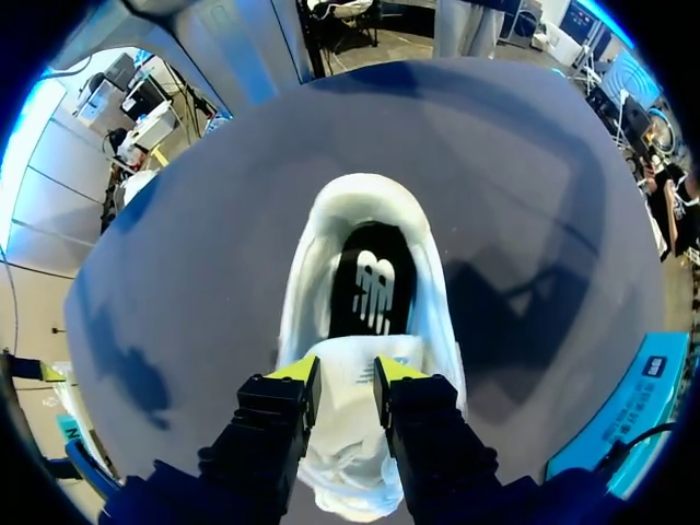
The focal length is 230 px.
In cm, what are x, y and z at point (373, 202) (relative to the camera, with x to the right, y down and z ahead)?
(1.0, -2.6, 9.1)

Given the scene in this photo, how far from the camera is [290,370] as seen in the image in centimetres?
9.6

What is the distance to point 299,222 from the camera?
0.715 ft

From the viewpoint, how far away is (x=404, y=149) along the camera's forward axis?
8.65 inches

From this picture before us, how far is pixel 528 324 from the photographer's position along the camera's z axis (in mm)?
179

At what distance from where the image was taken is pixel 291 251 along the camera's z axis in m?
0.21

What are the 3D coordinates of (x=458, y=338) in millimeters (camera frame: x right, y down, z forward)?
(100, 64, 186)

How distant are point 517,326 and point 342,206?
210 mm

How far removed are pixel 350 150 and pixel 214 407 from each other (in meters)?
0.33

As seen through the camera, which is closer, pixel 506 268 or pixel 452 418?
pixel 452 418

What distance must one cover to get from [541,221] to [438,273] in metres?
0.20

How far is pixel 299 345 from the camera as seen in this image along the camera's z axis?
123mm

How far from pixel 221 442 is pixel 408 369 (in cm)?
8.4

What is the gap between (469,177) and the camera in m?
0.21

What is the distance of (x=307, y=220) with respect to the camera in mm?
217

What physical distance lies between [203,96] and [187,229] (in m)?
0.55

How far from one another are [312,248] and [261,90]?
603 mm

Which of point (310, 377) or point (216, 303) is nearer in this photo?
point (310, 377)

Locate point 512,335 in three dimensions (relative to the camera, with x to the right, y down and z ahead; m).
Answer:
(0.162, 0.067, 0.180)

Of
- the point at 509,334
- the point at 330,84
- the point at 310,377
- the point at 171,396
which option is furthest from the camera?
the point at 330,84

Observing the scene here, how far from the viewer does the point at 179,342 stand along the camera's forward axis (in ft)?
0.70

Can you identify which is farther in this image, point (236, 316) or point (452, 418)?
point (236, 316)

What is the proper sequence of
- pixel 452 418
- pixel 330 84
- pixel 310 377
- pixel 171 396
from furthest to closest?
pixel 330 84 > pixel 171 396 > pixel 310 377 > pixel 452 418
